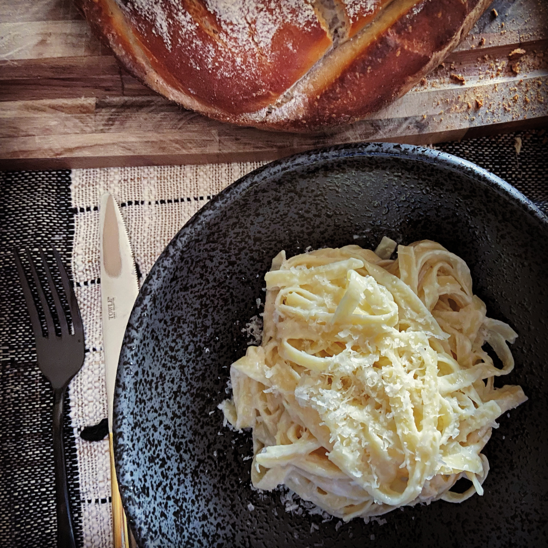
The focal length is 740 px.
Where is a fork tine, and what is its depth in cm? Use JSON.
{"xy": [28, 297], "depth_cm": 39.2}
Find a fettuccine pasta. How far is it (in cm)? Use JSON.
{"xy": [371, 380], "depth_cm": 31.5}
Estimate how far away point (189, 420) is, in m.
0.340
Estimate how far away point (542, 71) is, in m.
0.401
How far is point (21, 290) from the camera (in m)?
0.403
